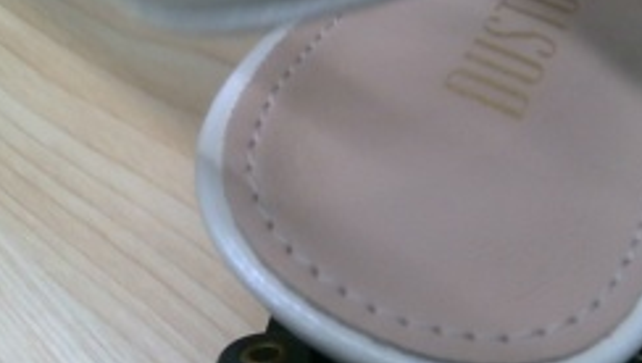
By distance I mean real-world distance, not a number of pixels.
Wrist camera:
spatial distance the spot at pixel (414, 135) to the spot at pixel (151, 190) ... 8.9 cm
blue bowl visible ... 0
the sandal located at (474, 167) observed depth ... 8.0 cm
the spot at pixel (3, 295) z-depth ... 14.6 cm
